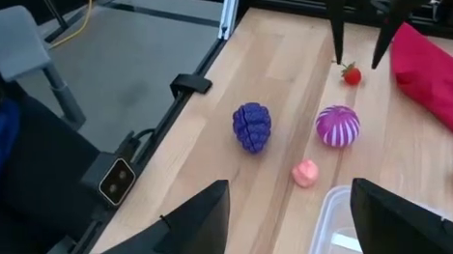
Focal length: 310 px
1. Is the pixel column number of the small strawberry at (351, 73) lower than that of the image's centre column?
no
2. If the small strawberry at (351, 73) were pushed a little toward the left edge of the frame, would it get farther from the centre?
no
